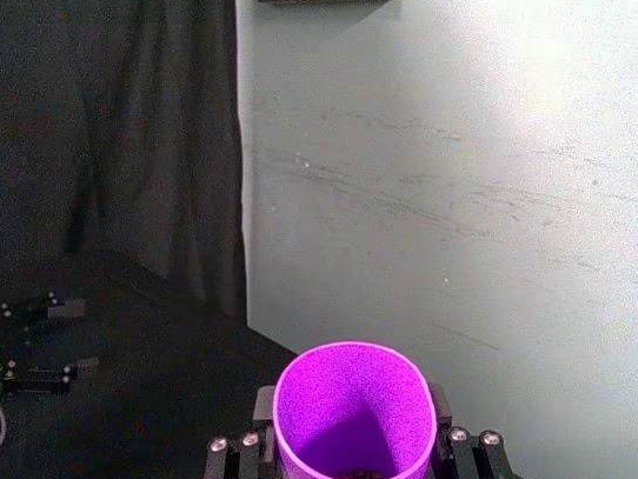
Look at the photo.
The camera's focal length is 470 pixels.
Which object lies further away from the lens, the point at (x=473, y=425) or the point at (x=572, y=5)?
The point at (x=473, y=425).
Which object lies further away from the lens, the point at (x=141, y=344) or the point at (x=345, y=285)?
The point at (x=345, y=285).
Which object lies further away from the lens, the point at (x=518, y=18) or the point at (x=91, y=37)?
The point at (x=91, y=37).
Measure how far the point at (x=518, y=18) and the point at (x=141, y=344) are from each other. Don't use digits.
Six hundred seventy millimetres.
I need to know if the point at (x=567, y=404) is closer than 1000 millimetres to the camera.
Yes.
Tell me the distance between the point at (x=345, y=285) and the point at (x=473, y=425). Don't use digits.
Three hundred thirty-nine millimetres.
